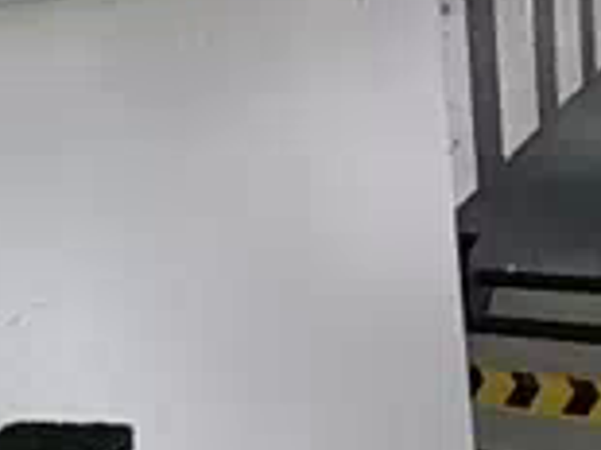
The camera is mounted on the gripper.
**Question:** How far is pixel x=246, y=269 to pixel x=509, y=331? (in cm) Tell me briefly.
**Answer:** The Euclidean distance from pixel x=246, y=269 to pixel x=509, y=331 measures 219 cm.

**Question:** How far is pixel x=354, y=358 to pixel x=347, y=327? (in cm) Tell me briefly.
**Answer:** The Euclidean distance from pixel x=354, y=358 to pixel x=347, y=327 measures 3 cm.

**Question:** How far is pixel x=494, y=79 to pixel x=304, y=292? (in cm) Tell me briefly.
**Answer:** The Euclidean distance from pixel x=494, y=79 to pixel x=304, y=292 measures 279 cm.

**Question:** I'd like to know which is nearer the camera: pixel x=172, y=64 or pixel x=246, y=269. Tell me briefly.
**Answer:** For pixel x=172, y=64 versus pixel x=246, y=269, closer to the camera is pixel x=172, y=64.

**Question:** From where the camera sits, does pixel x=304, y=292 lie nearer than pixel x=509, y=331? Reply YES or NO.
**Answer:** YES

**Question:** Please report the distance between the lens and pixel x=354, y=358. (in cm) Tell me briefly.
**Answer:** The distance between the lens and pixel x=354, y=358 is 61 cm.

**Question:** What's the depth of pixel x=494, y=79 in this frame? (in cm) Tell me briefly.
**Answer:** In this image, the depth of pixel x=494, y=79 is roughly 317 cm.

